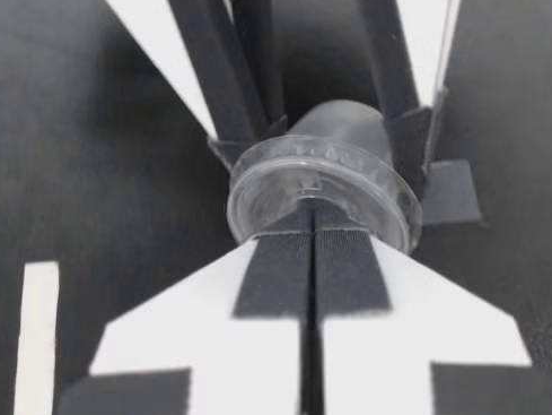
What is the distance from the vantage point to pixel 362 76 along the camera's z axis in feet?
0.666

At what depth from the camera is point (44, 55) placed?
0.210 m

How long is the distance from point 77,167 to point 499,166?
4.46 inches

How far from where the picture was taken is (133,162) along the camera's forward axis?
0.642ft

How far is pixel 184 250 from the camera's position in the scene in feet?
0.609

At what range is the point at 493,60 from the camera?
204mm

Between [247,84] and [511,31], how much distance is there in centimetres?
10.2

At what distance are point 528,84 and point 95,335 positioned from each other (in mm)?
135

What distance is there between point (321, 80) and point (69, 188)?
0.074 m

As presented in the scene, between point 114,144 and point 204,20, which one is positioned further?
point 114,144

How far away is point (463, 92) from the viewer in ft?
0.656

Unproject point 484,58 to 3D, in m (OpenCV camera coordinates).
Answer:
(0.060, -0.043, 0.204)

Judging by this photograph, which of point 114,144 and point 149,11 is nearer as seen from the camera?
point 149,11

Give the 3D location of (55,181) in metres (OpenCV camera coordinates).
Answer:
(-0.058, -0.007, 0.194)

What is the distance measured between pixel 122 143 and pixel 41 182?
0.077 feet

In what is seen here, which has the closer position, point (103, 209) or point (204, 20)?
point (204, 20)

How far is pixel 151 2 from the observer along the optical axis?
13.0 centimetres

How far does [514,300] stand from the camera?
0.177m

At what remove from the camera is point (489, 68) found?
0.666ft

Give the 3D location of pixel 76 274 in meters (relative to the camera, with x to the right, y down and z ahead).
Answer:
(-0.050, 0.017, 0.184)
